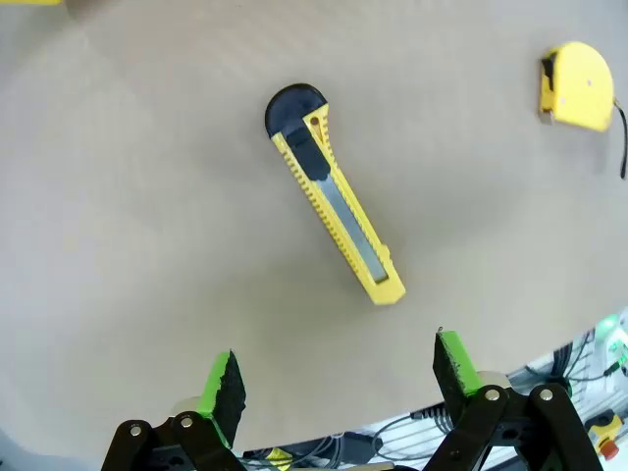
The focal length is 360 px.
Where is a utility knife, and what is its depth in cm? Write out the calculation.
Position in the image: (336, 192)
Edge pixels: (284, 87), (375, 304)
Apparent size = sqrt((375 - 284)**2 + (304 - 87)**2) = 235 px
True size ~ 14.3 cm
Distance = focal length * true size / apparent size = 360 * 14.3 / 235 = 21.9 cm
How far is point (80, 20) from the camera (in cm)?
17.1
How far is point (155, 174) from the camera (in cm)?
20.6
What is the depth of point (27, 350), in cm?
25.4
